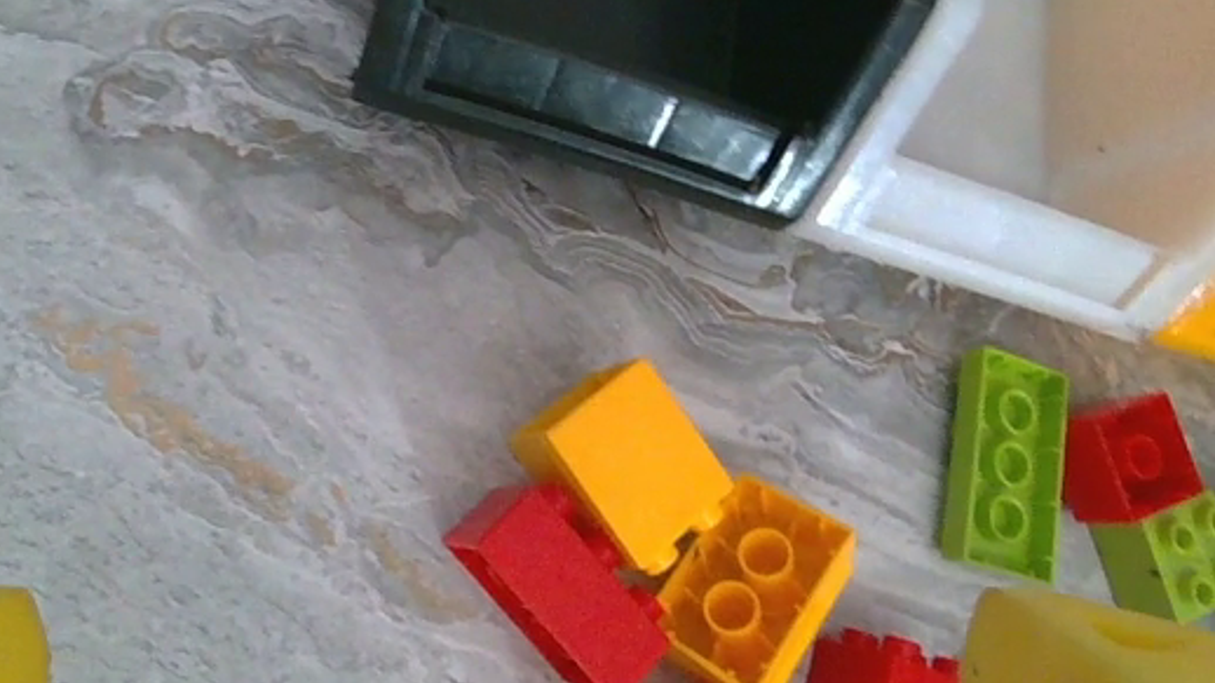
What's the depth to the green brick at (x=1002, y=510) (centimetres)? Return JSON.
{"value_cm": 26.9}

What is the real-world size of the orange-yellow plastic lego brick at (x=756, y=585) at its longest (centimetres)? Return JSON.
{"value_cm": 4.9}

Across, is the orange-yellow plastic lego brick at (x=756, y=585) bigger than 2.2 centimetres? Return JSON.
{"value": true}

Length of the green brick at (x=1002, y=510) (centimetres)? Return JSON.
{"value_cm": 6.3}

